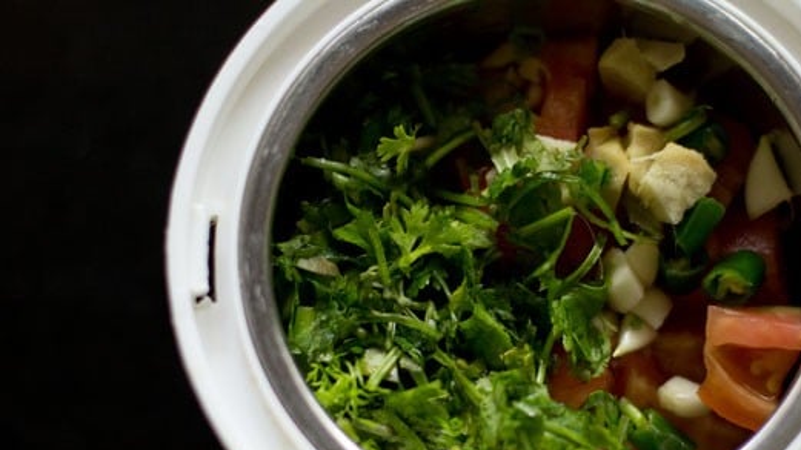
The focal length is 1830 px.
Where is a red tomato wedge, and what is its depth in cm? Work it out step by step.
Position in the image: (752, 358)
Opposite edges: (720, 415), (781, 307)
Size in pixels = √((781 − 720)² + (415 − 307)²) = 124 px
Physical size ≈ 2.2 cm
Distance = focal length × physical size / size in pixels = 1830 × 2.2 / 124 = 32.5 cm
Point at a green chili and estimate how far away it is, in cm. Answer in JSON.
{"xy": [657, 438], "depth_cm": 32.5}
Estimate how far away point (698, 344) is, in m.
0.335
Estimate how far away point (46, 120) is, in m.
0.382
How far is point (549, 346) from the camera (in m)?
0.326
